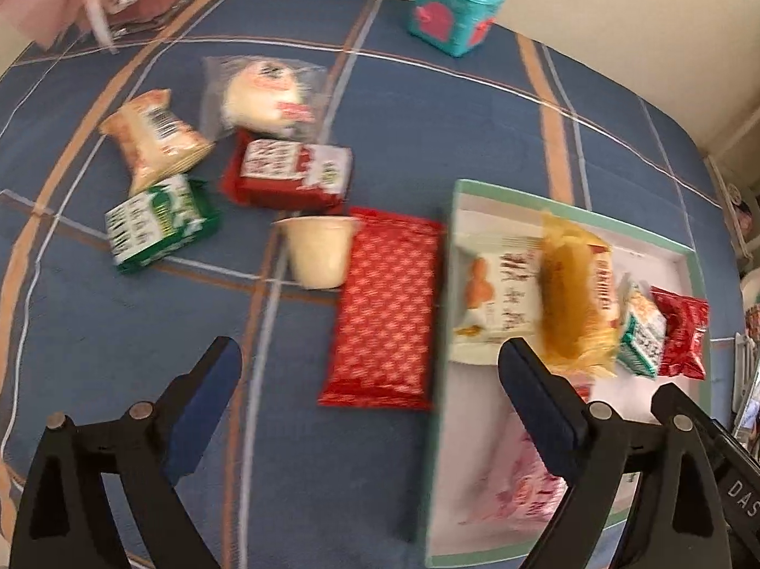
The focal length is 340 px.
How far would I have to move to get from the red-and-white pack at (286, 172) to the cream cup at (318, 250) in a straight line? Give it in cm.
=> That's roughly 6 cm.
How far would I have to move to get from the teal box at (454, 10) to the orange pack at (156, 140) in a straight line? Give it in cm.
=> That's roughly 28 cm.
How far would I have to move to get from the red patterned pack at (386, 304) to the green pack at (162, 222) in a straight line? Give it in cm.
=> That's roughly 14 cm.
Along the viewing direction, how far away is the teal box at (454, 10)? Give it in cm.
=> Approximately 26 cm.
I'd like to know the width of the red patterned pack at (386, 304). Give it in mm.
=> 55 mm wide.
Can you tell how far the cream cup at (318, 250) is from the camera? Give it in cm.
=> The cream cup at (318, 250) sits about 17 cm away.
